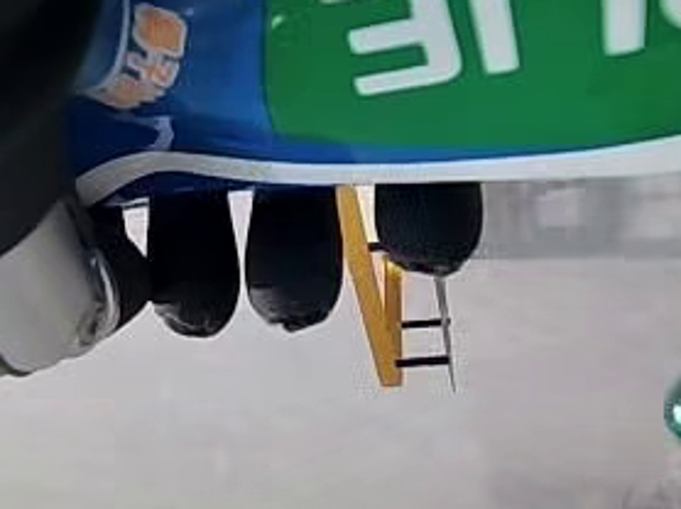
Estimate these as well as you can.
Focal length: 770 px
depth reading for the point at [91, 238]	10.0 centimeters
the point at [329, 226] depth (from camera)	13.5 centimeters
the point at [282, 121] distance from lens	9.9 centimeters
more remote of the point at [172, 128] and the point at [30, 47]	the point at [172, 128]
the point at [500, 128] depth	10.2 centimeters
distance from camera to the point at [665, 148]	10.0 centimeters
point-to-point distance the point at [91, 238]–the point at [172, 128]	1.9 centimeters
